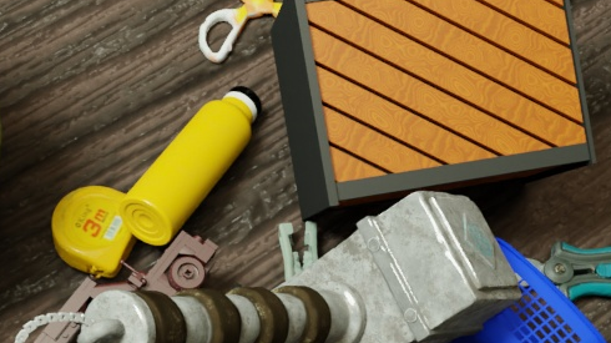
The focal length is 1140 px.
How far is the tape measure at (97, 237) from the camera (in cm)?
80.7
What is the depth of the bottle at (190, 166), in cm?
81.7
